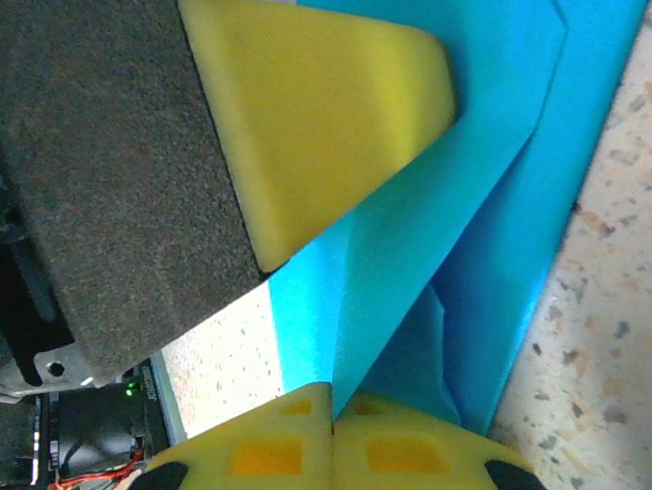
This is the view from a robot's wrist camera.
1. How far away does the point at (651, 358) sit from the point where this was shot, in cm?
5.5 cm.
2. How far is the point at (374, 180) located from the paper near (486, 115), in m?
0.021 m.
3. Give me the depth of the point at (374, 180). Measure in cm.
6.6 cm.
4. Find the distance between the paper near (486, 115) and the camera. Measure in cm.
7.1 cm.
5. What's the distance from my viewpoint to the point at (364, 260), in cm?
9.0 cm.
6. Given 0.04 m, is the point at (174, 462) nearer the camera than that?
No.
